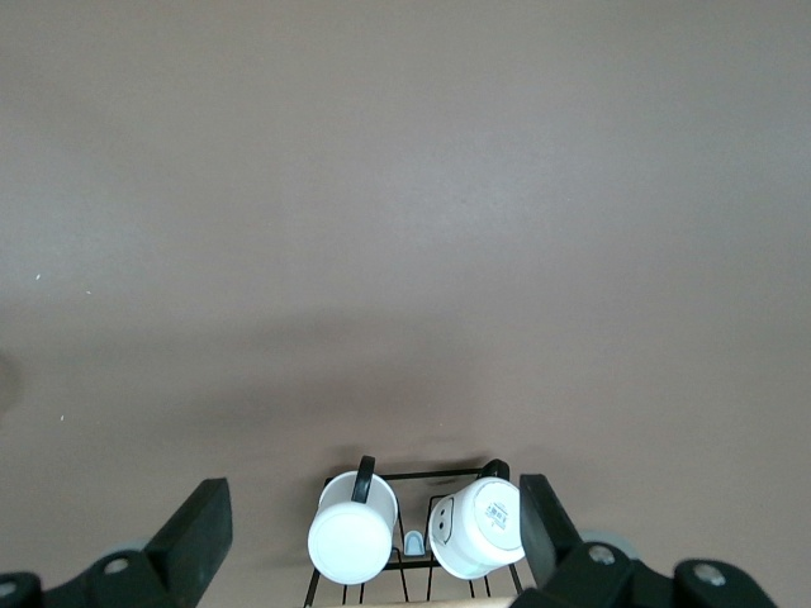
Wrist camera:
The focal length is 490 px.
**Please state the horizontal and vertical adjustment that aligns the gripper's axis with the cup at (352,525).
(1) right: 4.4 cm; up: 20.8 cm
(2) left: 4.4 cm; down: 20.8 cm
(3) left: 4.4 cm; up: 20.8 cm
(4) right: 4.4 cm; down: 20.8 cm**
2

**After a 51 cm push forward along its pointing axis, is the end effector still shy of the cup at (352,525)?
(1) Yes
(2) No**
2

